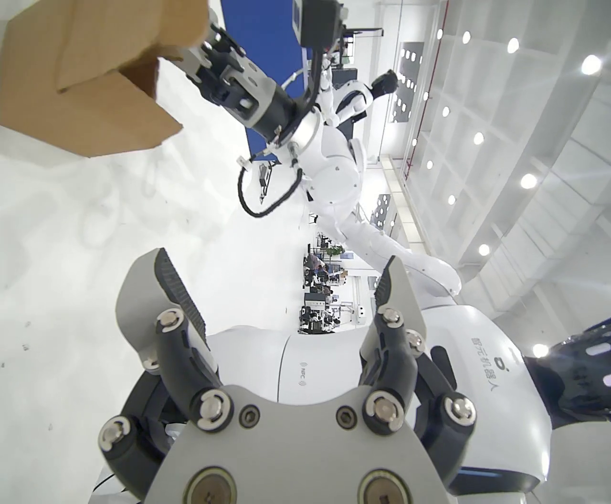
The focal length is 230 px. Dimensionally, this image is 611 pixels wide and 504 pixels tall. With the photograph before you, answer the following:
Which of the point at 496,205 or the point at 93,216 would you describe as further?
the point at 496,205

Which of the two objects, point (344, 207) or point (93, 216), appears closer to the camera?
point (93, 216)

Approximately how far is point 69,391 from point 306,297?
264.63 inches

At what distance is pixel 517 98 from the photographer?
3.451 m

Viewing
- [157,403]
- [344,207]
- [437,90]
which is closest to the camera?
[157,403]

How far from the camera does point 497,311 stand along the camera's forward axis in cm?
414.9

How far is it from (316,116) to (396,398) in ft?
0.988

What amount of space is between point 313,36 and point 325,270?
22.042 feet

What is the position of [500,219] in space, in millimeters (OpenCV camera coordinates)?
(3901, -750, 4219)

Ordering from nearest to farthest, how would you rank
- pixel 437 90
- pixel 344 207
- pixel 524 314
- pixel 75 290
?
pixel 75 290 → pixel 344 207 → pixel 524 314 → pixel 437 90

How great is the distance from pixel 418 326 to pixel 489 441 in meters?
0.345

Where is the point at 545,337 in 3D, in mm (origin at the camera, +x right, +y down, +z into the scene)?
(3903, 1250, 3279)

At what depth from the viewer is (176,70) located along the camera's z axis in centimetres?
32.9

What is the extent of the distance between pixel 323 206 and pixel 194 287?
10.43 inches

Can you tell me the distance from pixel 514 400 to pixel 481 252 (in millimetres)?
5703

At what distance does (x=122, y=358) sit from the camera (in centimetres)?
25.5

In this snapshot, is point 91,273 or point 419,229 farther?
point 419,229

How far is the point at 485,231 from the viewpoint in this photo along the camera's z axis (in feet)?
14.446

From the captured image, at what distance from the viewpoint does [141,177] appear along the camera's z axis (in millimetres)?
278

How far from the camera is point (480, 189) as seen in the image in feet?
14.490

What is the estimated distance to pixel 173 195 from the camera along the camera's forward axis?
0.341 m

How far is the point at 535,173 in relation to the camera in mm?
3512

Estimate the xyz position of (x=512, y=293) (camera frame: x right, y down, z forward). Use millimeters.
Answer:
(3798, 629, 3838)
